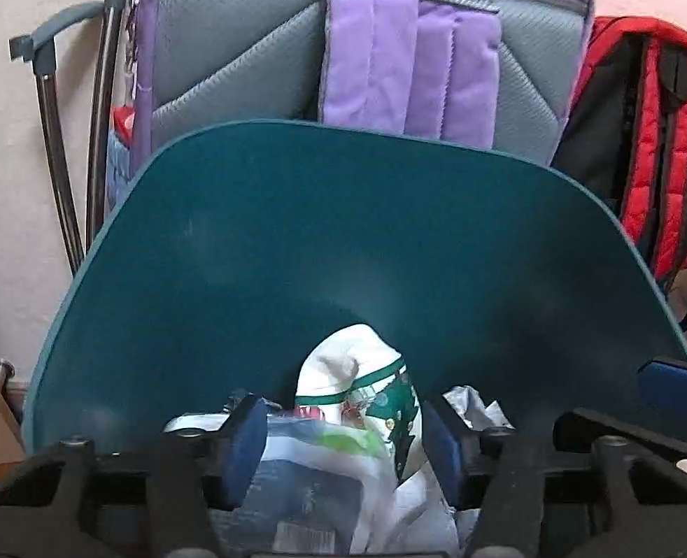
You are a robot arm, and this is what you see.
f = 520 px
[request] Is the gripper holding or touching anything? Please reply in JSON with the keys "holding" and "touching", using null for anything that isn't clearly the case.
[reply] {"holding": null, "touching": null}
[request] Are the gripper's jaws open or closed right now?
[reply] They are open.
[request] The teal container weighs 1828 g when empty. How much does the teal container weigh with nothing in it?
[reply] The teal container weighs 1828 g when empty.
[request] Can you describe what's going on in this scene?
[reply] A robot gripper is pointed into a large dark teal container with a white fabric item decorated with a green tree design, a clear plastic package and some crumpled white material at the bottom. Behind the container are a grey and purple backpack and a red and black one, against a pale wall. Part of a dark metal frame with a grey-blue top is visible at the upper left.
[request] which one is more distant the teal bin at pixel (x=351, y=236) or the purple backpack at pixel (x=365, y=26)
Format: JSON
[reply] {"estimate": "teal bin"}
